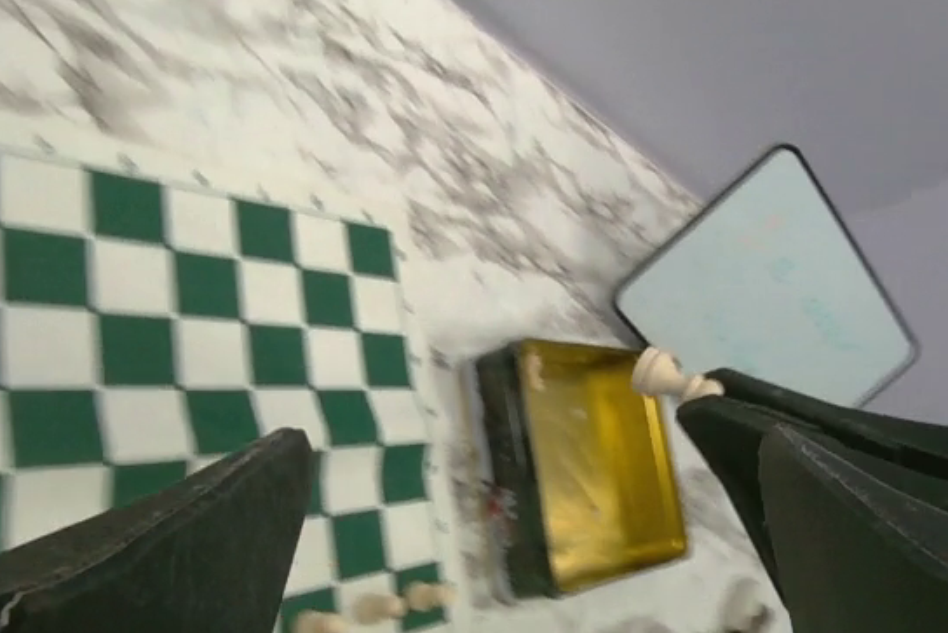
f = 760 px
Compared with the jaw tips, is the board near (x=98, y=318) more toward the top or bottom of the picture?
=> Top.
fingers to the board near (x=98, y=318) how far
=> 29.4 cm.
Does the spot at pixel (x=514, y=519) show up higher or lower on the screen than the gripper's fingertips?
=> Lower.
